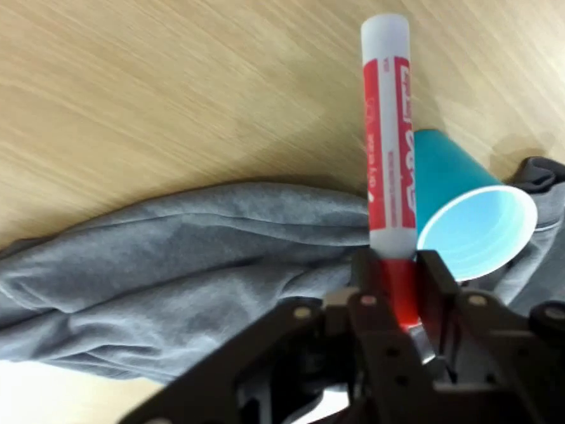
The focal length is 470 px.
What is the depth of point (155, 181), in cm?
40.6
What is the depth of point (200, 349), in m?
0.468
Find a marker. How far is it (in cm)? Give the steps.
Pixel: (390, 146)
Opposite edges: (367, 172), (414, 170)
Size in pixels = √((414 − 367)² + (172 − 170)²) = 47 px
Real size ≈ 1.7 cm
Depth = focal length × real size ÷ size in pixels = 470 × 1.7 ÷ 47 = 17.0 cm
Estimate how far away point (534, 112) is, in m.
0.429
